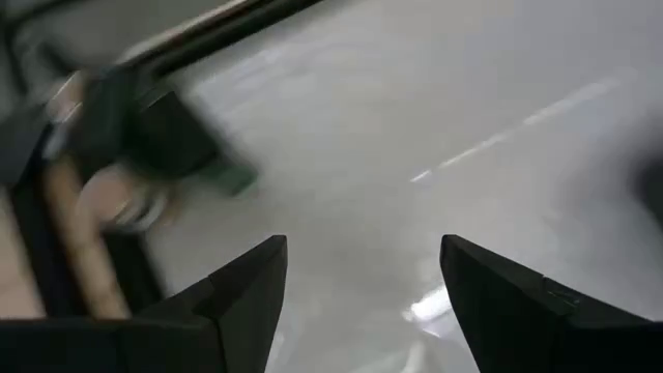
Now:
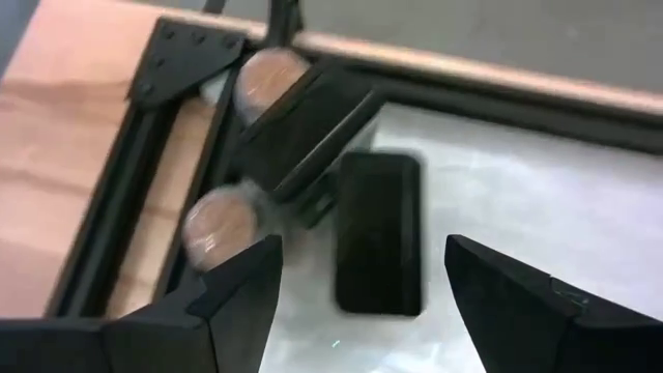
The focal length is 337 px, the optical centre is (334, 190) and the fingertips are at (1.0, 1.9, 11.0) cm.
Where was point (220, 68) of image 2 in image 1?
[43, 131]
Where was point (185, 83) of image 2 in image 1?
[28, 154]
